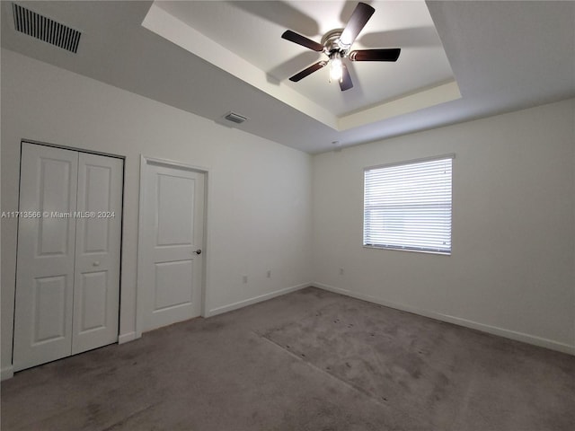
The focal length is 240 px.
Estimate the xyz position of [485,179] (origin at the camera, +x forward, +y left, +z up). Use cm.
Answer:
(311, -262, 48)

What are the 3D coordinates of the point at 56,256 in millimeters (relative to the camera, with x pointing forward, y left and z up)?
(2283, 2244, -396)

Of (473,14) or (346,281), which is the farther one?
(346,281)

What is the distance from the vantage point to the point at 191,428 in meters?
1.56

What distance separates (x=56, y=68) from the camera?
7.40 feet

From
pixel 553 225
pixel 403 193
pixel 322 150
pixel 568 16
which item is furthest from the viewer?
pixel 322 150

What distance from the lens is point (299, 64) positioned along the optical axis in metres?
2.50

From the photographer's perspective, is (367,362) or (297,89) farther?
(297,89)

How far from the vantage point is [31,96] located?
2143 millimetres

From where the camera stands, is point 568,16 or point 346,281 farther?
point 346,281

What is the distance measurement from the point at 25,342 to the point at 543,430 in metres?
4.12

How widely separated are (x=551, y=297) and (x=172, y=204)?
4.70 m

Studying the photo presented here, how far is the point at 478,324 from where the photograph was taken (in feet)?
10.2

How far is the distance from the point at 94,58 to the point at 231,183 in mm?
1995

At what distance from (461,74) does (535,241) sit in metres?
2.15

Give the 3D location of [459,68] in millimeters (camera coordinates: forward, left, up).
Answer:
(2191, -1602, 1367)

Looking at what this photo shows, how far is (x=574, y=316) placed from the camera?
8.40ft

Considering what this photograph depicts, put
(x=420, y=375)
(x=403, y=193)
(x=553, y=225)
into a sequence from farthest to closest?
(x=403, y=193) > (x=553, y=225) > (x=420, y=375)

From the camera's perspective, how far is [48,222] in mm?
2250

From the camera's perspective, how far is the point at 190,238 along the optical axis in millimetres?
3320

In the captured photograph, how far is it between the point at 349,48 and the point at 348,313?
11.0ft

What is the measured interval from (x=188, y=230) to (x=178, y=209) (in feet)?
1.03

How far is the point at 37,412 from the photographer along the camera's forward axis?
5.44 feet
